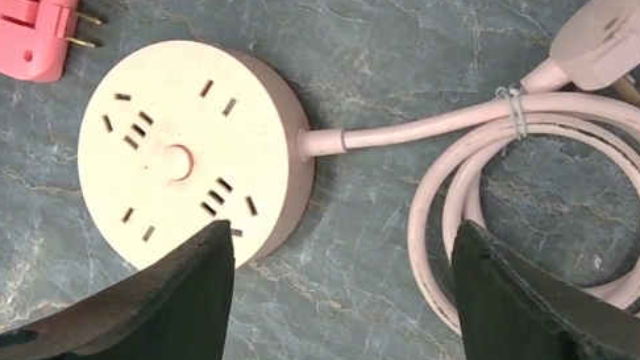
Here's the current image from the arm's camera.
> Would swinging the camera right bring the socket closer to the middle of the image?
No.
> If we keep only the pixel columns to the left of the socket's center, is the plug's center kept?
Yes.
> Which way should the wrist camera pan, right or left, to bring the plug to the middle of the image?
Left.
